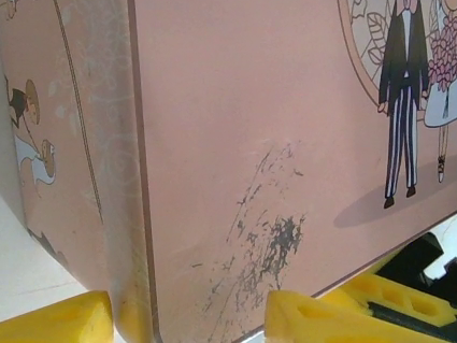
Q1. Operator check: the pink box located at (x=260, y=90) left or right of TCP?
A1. right

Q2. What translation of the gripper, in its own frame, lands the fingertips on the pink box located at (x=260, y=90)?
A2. right by 0.016 m, up by 0.043 m and forward by 0.025 m

